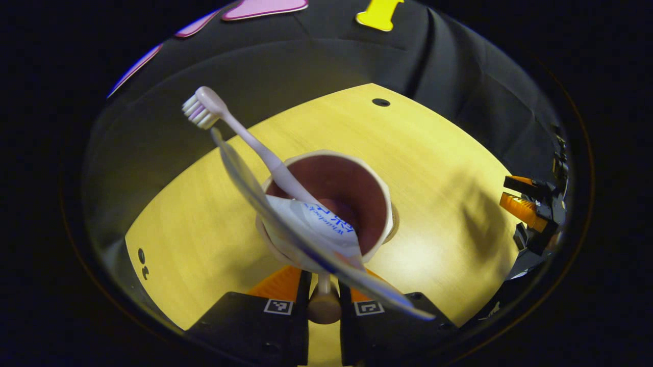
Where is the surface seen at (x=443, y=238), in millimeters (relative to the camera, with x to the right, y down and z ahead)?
(195, 96, 208)

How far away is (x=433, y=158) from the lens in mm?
298

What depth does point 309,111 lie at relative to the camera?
36.6 centimetres

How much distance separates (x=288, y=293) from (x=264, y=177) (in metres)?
0.23

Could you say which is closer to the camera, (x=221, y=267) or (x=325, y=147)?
(x=221, y=267)

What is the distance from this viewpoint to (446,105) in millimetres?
443

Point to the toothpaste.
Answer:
(306, 229)

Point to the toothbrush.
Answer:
(267,156)

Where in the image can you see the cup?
(326, 204)

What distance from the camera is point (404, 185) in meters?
0.26

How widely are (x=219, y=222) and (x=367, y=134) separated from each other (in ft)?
1.13

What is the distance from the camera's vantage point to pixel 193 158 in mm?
289

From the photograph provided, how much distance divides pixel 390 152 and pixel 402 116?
17.7cm

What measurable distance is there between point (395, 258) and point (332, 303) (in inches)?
6.62

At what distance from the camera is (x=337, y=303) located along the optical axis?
68 mm

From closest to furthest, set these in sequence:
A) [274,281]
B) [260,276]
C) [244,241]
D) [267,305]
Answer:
[267,305] → [274,281] → [260,276] → [244,241]

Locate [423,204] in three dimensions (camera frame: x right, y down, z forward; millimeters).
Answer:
(166, 32, 241)

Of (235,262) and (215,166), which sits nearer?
(235,262)

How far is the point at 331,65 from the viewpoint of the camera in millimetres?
316

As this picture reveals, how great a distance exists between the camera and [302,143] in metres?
0.31
